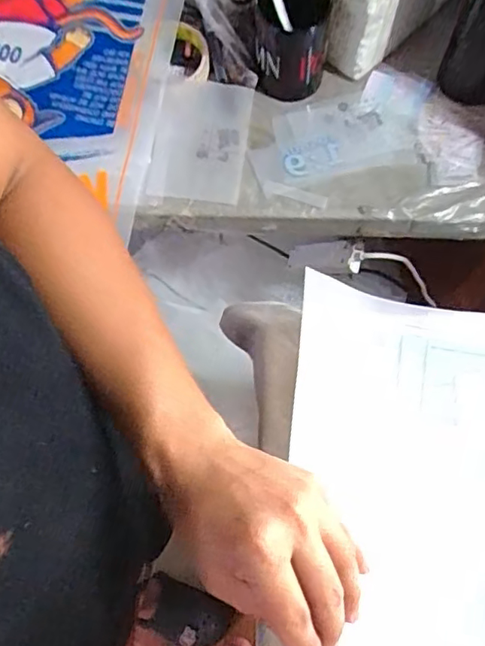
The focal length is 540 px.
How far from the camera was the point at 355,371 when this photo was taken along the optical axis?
42.6 cm

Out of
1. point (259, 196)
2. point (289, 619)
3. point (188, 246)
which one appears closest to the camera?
point (289, 619)

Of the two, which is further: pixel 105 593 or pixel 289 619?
pixel 105 593

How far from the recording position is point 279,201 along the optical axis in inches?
25.64

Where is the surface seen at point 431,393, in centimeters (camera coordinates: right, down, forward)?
(15.2, 6.0, 42.3)

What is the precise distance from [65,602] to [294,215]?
1.575 feet

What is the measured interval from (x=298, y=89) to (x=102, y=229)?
1.464 ft

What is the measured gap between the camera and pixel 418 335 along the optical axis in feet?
1.424

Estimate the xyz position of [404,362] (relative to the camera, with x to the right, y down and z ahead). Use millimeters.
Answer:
(130, 35, 427)

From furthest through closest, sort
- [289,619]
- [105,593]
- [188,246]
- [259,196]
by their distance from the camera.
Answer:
[188,246] → [259,196] → [105,593] → [289,619]

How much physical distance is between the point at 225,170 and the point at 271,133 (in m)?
0.077

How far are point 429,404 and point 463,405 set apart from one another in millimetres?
27

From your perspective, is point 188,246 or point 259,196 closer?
point 259,196

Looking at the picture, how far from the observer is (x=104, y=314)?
1.048ft

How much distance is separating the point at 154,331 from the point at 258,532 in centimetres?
14.0

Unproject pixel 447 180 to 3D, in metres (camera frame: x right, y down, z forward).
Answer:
(0.243, -0.160, 0.656)

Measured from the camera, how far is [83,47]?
71.6cm

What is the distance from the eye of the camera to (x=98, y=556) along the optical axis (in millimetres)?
326

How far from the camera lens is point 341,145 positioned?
68.0 centimetres

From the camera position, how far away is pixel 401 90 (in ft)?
2.297

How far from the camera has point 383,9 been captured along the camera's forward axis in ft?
2.066

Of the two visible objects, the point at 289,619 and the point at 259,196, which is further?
the point at 259,196

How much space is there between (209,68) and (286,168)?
0.168 metres
